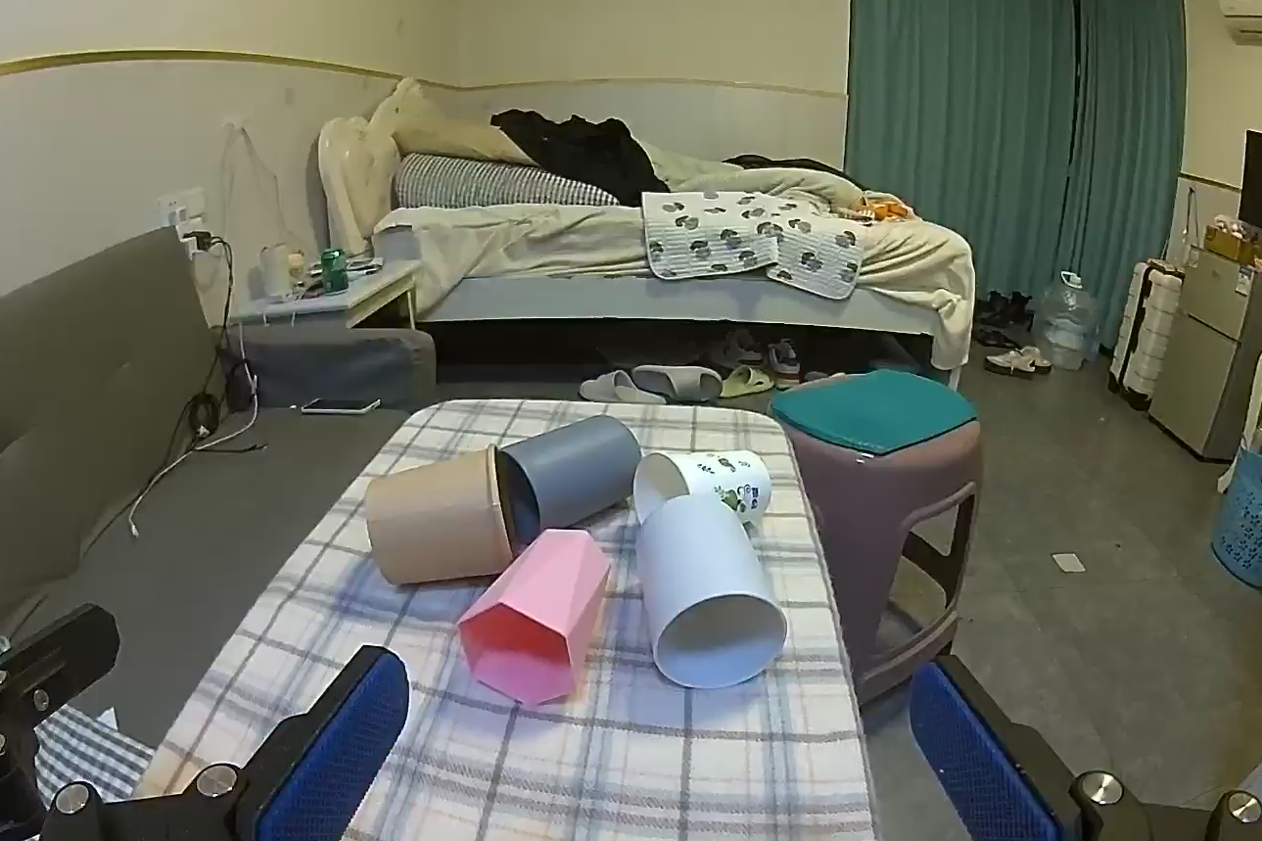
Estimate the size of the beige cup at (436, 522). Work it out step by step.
Physical size ≈ 7.3 cm
Endpoints: (428, 465), (445, 579)
Size in the image = √((445 - 428)² + (579 - 465)²) = 115 px
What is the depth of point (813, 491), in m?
0.690
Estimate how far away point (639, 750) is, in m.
0.284
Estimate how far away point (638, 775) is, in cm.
27.0
